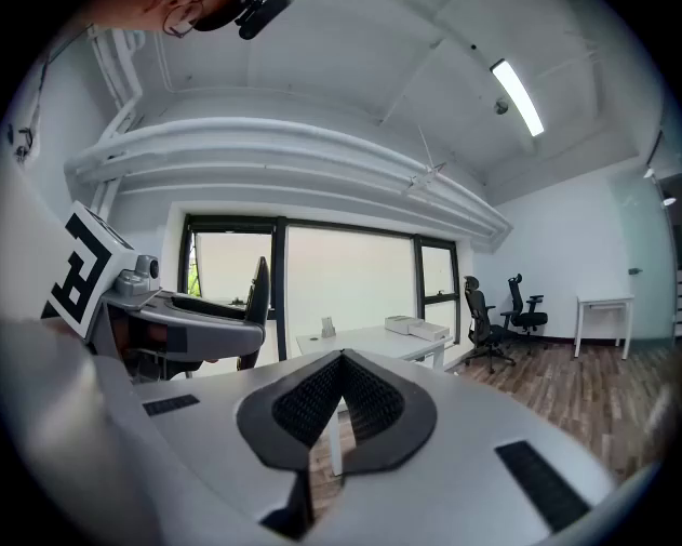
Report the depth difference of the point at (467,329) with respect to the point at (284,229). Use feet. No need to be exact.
2
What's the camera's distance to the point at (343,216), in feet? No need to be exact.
5
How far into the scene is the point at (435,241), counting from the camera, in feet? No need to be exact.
7
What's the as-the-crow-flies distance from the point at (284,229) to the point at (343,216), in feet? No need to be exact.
2
